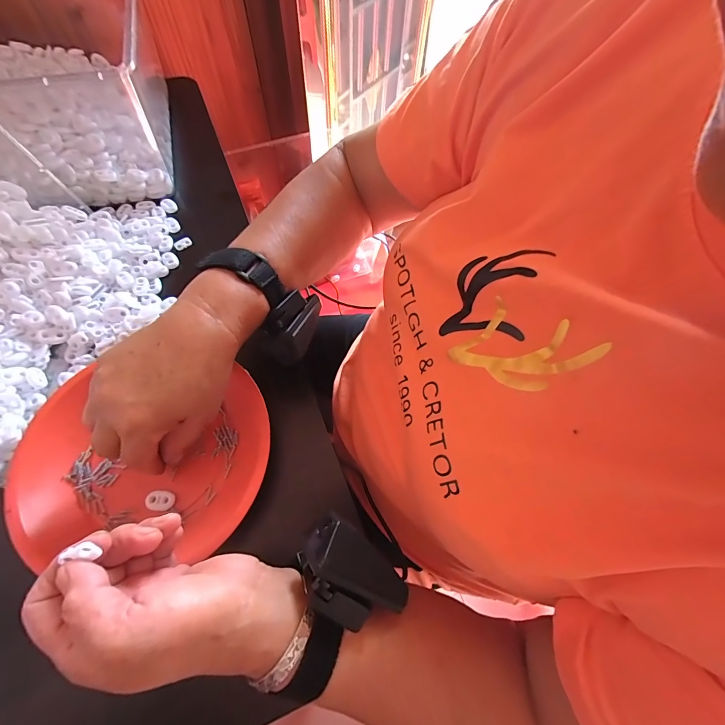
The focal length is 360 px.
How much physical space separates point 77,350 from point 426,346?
0.331m

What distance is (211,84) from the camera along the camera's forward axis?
2.350 ft

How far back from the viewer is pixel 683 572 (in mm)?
126

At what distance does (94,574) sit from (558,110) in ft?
1.065

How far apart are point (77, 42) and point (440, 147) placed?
0.633 metres

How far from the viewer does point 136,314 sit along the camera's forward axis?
36.4cm

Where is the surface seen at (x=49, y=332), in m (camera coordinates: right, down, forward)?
(-0.292, -0.028, 0.334)

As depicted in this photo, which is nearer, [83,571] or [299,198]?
[83,571]

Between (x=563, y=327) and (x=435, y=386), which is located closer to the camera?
(x=563, y=327)

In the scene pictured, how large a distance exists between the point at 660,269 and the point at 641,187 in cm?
3.9

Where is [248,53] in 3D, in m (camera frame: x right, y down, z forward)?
(-0.231, -0.624, 0.726)

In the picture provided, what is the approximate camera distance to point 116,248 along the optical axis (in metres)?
0.387

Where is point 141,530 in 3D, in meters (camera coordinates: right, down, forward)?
(-0.130, 0.099, 0.211)

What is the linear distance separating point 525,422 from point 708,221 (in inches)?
4.13

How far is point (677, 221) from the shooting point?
0.139 metres

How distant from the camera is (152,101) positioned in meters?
0.480

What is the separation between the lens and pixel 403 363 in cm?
24.6

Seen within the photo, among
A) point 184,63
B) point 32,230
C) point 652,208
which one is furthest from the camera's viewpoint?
point 184,63

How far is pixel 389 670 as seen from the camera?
20.1cm

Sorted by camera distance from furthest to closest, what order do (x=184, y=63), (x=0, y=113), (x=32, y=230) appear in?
(x=184, y=63)
(x=0, y=113)
(x=32, y=230)

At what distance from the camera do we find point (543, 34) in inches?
6.95

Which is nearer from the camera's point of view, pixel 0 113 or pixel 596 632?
pixel 596 632

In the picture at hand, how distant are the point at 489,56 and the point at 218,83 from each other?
0.746 meters
